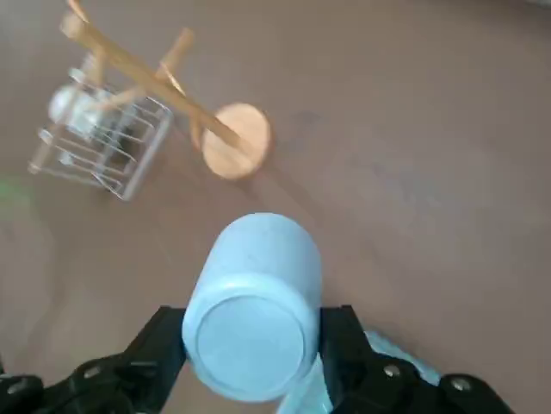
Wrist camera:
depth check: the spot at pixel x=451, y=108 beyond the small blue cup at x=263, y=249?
yes
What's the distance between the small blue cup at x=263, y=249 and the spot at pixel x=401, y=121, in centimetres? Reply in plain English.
Straight-line distance, the small blue cup at x=263, y=249 to the spot at pixel x=401, y=121: 47.6 cm.
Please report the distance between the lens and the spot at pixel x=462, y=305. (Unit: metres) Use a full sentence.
The spot at pixel x=462, y=305 appears at a camera distance of 0.454 m.
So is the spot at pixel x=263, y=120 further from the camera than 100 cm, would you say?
no
